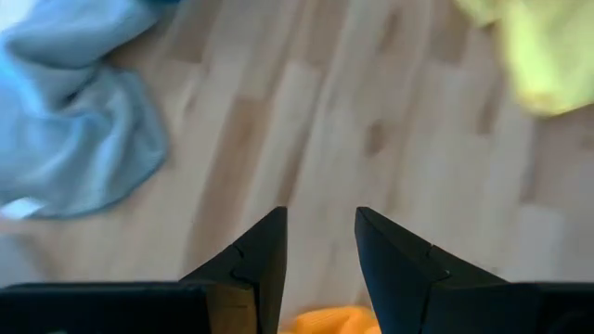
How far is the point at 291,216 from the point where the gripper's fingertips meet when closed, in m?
0.190

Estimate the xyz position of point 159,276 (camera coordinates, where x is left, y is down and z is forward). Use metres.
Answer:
(0.136, 0.105, 0.291)

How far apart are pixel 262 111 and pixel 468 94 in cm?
21.3

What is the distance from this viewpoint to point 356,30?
0.316m

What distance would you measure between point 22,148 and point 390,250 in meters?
0.379

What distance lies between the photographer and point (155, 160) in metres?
0.296

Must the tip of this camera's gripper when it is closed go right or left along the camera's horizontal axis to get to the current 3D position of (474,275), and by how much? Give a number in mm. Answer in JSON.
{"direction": "right", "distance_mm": 26}

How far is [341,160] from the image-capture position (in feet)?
0.991

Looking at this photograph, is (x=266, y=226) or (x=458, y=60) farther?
(x=458, y=60)

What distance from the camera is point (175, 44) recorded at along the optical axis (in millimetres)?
315

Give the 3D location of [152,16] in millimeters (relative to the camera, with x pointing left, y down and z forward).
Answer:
(140, -147, 284)

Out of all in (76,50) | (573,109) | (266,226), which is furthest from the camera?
(573,109)

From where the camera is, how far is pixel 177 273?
29.2 cm

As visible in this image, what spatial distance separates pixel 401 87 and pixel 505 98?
0.108 meters

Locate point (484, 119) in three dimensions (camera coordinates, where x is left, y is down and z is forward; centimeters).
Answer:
(-19.0, -5.2, 30.6)

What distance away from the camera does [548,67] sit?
0.292m

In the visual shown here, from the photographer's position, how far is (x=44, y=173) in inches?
11.51

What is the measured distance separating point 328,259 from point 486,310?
256 millimetres

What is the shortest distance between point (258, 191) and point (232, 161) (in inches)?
1.57

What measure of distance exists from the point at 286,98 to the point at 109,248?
23.1 cm

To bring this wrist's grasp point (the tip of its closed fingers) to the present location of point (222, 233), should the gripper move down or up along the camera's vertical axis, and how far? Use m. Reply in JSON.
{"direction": "down", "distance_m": 0.043}

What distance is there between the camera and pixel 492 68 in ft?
1.020

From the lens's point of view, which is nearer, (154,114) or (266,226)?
(266,226)

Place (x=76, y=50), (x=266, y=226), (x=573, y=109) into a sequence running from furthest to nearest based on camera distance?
(x=573, y=109) → (x=76, y=50) → (x=266, y=226)

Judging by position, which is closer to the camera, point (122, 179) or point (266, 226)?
point (266, 226)

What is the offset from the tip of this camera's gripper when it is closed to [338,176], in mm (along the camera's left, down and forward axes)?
(-29, -12, 191)

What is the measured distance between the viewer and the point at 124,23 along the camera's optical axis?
0.897 ft
